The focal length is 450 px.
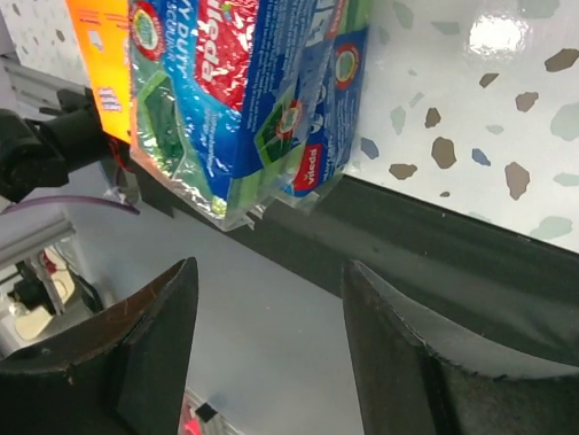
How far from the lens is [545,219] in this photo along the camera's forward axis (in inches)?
9.34

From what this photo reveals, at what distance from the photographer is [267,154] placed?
0.681ft

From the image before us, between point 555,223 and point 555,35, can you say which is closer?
point 555,35

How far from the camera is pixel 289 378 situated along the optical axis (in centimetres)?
50.0

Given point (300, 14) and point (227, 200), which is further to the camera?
point (227, 200)

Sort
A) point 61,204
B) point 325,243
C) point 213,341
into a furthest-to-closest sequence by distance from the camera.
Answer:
1. point 61,204
2. point 213,341
3. point 325,243

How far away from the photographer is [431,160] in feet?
0.87

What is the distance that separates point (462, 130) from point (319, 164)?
0.263 feet

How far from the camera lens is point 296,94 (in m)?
0.20

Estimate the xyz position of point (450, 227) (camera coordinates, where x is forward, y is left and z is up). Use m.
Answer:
(0.276, -0.097, -0.006)

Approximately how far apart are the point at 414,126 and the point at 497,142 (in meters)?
0.05

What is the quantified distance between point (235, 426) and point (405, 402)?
693 mm

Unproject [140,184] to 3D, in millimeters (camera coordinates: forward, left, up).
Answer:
(534, 179, 40)

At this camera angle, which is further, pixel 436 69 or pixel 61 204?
pixel 61 204

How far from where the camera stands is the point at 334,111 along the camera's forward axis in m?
0.26

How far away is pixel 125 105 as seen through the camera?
1.002 ft

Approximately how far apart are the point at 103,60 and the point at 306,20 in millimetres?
184

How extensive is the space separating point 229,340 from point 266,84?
443 millimetres

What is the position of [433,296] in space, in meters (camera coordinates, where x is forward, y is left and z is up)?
(0.306, -0.097, -0.053)

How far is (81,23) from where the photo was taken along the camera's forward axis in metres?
0.29

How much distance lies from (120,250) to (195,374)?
0.757ft

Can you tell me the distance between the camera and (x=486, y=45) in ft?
0.71

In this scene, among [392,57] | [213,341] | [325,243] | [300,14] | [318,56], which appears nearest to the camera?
[300,14]
